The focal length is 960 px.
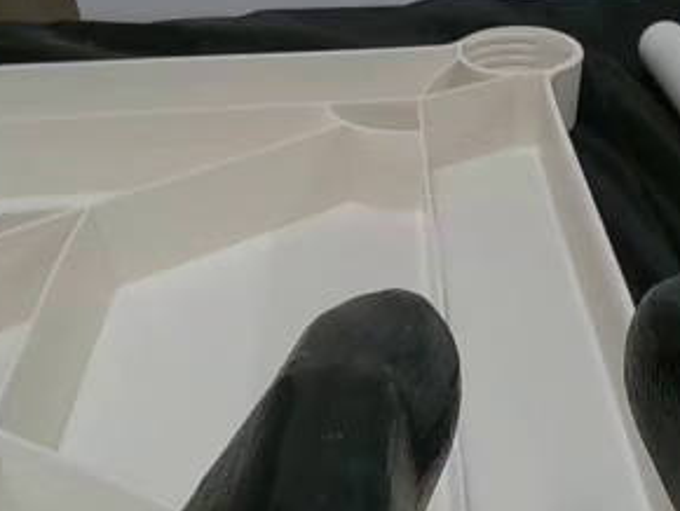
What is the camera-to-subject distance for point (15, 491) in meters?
0.209

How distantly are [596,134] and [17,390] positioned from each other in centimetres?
23.6

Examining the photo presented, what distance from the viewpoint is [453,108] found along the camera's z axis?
1.085ft

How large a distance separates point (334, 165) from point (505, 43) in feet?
0.330

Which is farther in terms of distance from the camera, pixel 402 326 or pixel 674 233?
pixel 674 233

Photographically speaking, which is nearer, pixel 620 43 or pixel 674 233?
pixel 674 233

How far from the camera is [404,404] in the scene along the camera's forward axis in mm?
76

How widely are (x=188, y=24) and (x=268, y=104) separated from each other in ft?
0.507

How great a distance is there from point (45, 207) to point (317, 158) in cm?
8.6

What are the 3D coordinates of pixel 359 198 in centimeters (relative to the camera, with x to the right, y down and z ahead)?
(0.8, -1.9, 31.4)

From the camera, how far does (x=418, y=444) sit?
3.09 inches

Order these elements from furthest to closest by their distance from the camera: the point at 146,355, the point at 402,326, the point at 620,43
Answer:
1. the point at 620,43
2. the point at 146,355
3. the point at 402,326

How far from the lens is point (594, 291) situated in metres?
0.251

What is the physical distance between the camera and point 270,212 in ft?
1.014

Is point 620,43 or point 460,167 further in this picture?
point 620,43

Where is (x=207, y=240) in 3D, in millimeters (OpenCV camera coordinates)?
(-40, -5, 302)

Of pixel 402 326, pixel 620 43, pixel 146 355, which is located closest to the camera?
pixel 402 326

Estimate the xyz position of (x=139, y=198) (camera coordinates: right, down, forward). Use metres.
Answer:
(-0.060, -0.018, 0.300)

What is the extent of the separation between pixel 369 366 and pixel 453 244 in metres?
0.210

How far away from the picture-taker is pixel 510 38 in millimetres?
371

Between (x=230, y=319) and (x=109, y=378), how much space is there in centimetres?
3.8

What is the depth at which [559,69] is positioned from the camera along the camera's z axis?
344 mm

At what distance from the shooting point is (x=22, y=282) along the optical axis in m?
0.269
